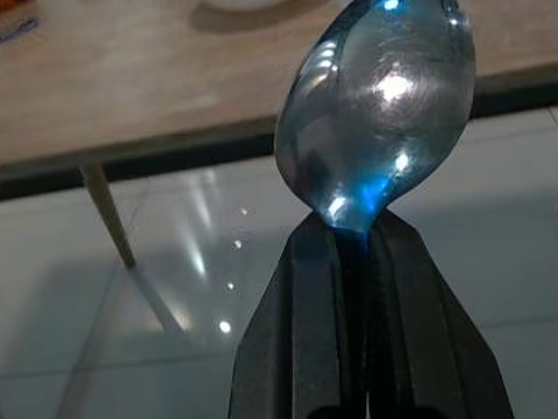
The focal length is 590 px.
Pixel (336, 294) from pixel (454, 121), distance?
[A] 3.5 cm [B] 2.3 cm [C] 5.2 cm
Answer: [C]
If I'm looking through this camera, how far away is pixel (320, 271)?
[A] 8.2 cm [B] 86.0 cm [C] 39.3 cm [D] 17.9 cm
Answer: [A]
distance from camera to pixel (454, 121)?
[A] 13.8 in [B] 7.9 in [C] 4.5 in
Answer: [C]
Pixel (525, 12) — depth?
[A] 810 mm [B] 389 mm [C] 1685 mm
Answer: [B]
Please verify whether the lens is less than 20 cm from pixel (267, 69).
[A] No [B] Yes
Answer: [A]
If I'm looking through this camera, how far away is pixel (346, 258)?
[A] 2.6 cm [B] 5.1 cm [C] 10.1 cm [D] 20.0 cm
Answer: [C]
